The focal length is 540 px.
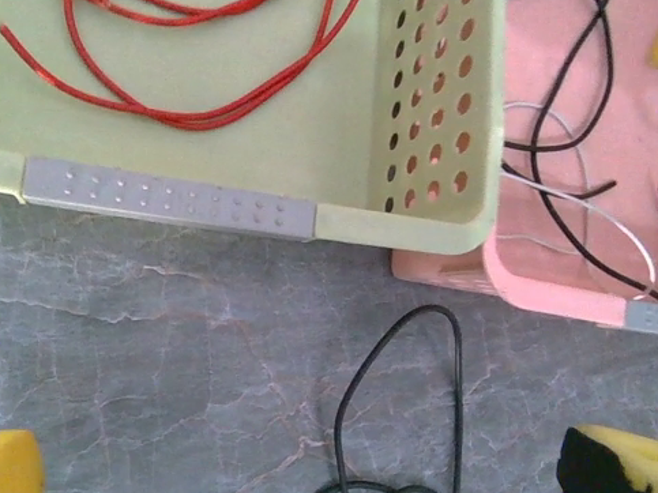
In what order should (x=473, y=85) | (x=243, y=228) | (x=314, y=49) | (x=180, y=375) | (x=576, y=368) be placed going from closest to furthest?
(x=243, y=228)
(x=473, y=85)
(x=180, y=375)
(x=314, y=49)
(x=576, y=368)

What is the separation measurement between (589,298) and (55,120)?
215mm

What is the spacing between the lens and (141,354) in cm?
21.3

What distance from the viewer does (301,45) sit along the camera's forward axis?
25.2 centimetres

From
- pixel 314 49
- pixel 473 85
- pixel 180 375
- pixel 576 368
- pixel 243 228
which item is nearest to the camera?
pixel 243 228

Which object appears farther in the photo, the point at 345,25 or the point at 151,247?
the point at 345,25

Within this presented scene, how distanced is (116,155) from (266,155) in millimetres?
64

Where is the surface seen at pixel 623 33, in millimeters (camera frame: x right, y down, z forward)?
(179, -130, 340)

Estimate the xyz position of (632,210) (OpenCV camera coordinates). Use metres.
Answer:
(0.177, -0.021, 0.326)

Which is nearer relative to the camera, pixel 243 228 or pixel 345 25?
pixel 243 228

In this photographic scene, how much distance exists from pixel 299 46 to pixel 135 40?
0.074m

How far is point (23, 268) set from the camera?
7.86 inches

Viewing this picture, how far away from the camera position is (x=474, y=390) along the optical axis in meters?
0.275

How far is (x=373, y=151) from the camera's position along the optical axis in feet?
0.841

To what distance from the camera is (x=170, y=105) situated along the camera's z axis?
22.5 cm

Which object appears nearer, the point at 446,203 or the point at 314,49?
the point at 446,203

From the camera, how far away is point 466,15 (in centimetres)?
20.6

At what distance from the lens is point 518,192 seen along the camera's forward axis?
0.295m

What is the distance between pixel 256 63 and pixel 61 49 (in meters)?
0.082

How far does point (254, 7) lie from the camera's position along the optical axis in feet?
0.801

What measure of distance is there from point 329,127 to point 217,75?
56 millimetres

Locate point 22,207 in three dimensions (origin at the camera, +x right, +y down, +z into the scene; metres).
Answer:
(-0.121, -0.015, 0.202)

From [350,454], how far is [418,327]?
0.068 metres
